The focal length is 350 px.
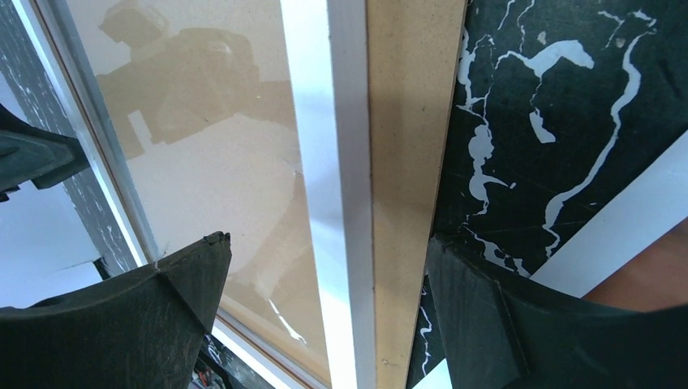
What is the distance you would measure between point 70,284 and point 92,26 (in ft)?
2.011

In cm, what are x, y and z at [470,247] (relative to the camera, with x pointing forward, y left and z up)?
(14.2, -5.1, -2.0)

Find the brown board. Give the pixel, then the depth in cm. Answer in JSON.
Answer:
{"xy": [406, 161], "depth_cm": 13.9}

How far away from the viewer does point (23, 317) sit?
54mm

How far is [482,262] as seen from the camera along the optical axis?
0.344ft

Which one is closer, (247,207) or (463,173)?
(463,173)

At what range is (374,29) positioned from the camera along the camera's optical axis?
0.402 feet

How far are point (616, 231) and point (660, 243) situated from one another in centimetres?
1.0

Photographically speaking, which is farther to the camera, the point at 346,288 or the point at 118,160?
the point at 118,160

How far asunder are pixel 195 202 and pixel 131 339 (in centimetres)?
20.9

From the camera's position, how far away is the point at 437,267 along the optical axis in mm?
131

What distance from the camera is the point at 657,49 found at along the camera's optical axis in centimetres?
8.4

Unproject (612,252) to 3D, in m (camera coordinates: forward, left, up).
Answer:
(0.109, -0.084, -0.017)

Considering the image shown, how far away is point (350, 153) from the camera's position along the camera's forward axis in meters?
0.135

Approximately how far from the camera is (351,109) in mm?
128

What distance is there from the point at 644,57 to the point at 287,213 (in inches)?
6.46

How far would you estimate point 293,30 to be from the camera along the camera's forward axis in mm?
117

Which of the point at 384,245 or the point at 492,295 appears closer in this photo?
the point at 492,295
